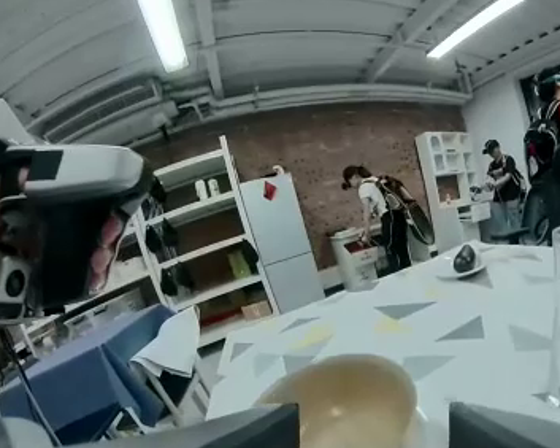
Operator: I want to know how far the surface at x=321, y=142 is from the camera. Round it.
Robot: That's 325cm.
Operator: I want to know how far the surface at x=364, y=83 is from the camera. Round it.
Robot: That's 322cm.
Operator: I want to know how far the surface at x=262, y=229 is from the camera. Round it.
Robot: That's 252cm.
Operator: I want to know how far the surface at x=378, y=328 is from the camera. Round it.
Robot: That's 29cm.
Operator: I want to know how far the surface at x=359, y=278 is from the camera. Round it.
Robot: That's 264cm.
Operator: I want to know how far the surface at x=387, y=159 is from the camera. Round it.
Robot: That's 329cm.
